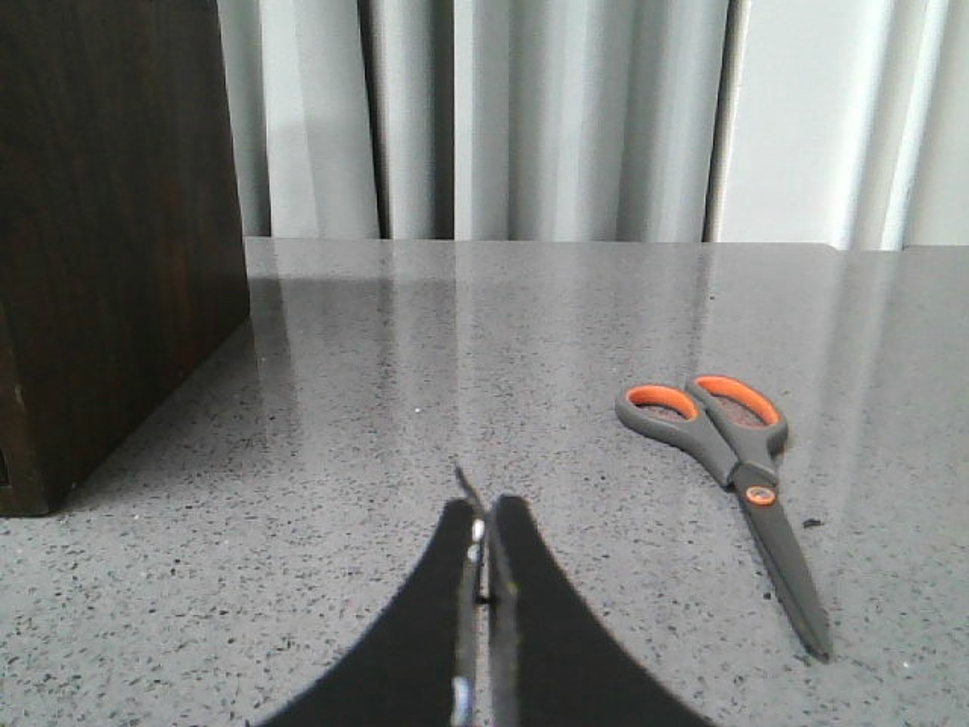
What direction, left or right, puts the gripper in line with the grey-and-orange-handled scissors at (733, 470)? Right
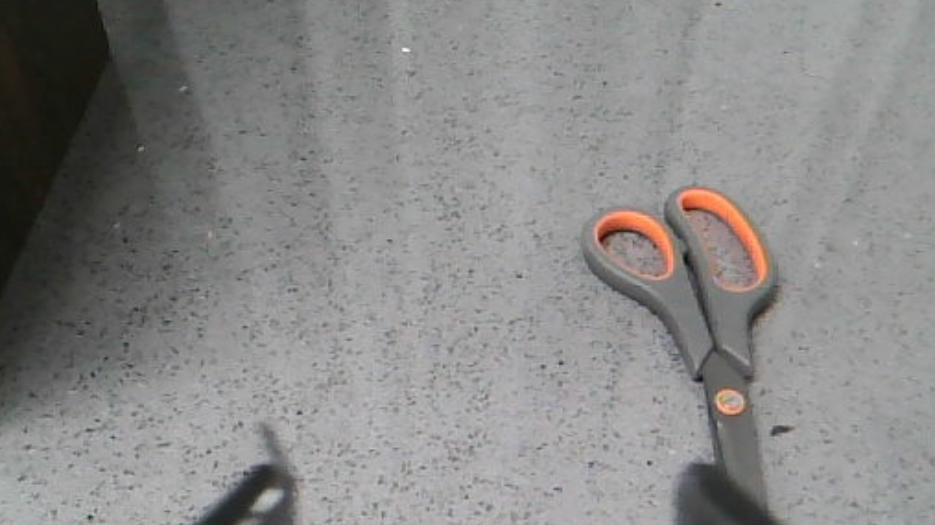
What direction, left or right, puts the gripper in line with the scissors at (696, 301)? Right
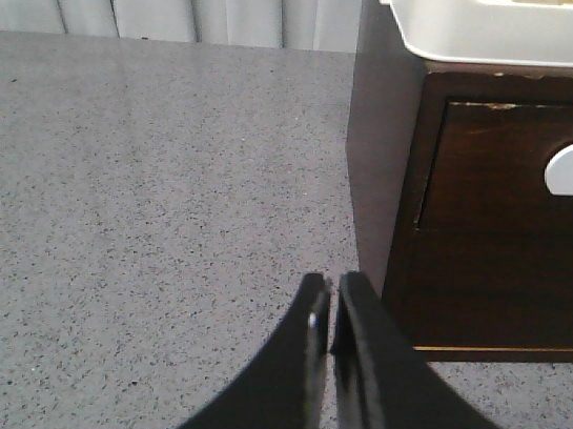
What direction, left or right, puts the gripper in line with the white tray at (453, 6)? Right
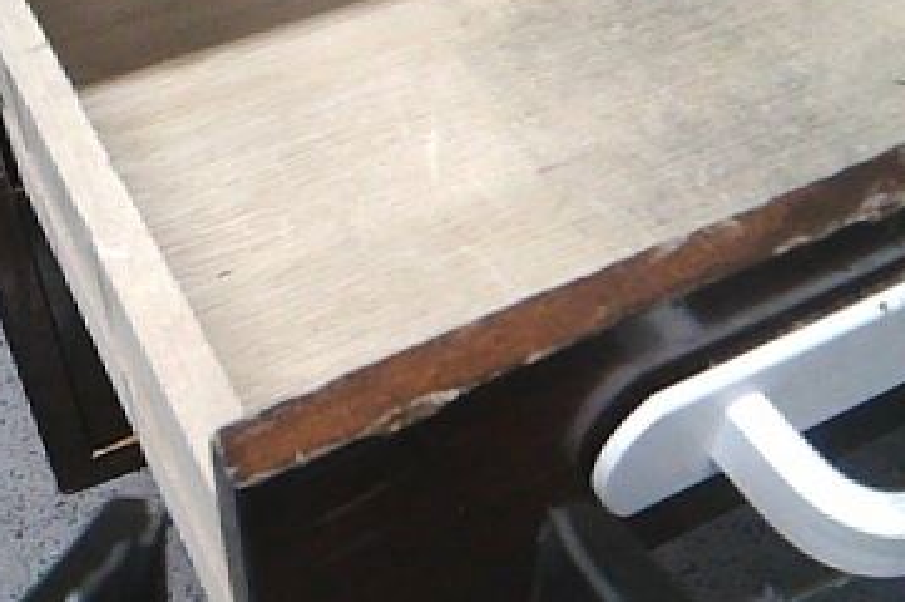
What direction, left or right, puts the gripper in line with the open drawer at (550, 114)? Right
